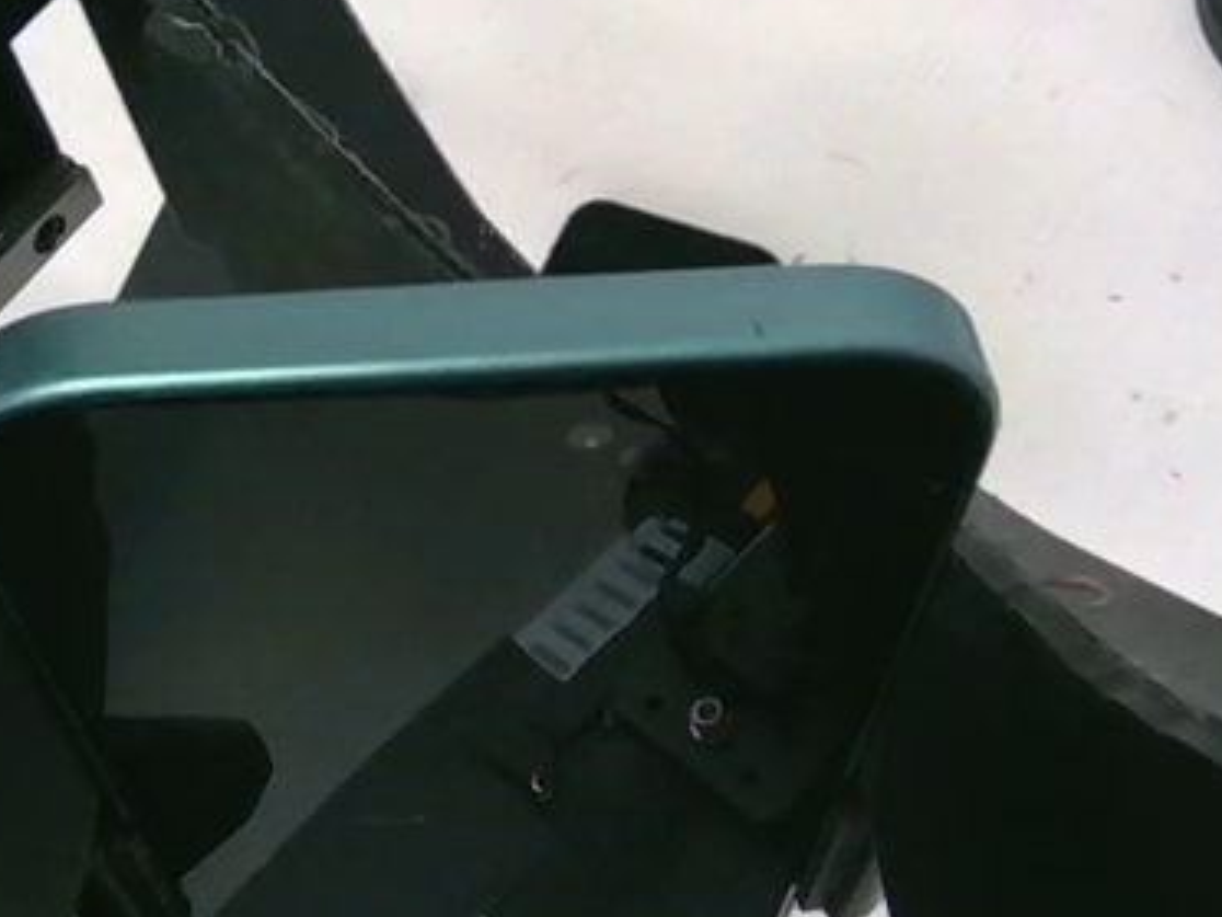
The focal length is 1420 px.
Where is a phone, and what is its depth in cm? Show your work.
Location: (477, 550)
Endpoints: (53, 677), (909, 626)
Size in the image = sqrt((909 - 53)^2 + (677 - 626)^2) = 858 px
Physical size: about 6.7 cm
Distance from the camera = focal length * physical size / size in the image = 1420 * 6.7 / 858 = 11.1 cm
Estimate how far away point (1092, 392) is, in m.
0.372
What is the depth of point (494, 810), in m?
0.127
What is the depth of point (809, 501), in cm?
10.0
